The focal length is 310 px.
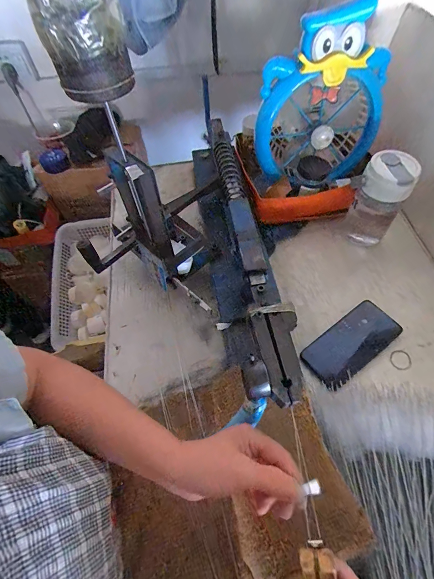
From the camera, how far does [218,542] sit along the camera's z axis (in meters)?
0.356

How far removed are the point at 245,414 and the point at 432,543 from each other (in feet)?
0.773

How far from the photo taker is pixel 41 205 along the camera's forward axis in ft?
3.019

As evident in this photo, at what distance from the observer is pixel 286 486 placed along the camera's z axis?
0.266 metres

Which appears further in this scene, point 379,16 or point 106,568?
point 379,16

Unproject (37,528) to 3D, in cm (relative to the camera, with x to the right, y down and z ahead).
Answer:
(-12.2, 16.3, 20.6)

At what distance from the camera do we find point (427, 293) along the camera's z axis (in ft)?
1.673

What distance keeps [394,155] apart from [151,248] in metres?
0.416

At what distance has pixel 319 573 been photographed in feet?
0.679

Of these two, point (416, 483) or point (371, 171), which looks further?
point (371, 171)

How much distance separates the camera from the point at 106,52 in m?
0.247

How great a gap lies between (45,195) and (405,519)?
104.7 centimetres

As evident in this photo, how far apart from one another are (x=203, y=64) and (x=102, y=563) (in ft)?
3.344

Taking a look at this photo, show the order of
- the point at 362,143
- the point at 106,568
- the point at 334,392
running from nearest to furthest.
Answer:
the point at 106,568
the point at 334,392
the point at 362,143

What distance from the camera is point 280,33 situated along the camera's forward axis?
82.7cm

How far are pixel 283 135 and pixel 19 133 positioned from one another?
782 mm

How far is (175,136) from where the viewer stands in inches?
41.63

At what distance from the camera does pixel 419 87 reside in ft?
1.828

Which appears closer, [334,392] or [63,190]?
[334,392]

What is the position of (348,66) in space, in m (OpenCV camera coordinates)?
(0.202, -0.340, 0.480)

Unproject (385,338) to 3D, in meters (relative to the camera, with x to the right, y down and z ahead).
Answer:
(0.271, 0.078, 0.482)

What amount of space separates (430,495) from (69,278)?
903 mm

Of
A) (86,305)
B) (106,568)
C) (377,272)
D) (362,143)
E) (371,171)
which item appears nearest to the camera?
(106,568)
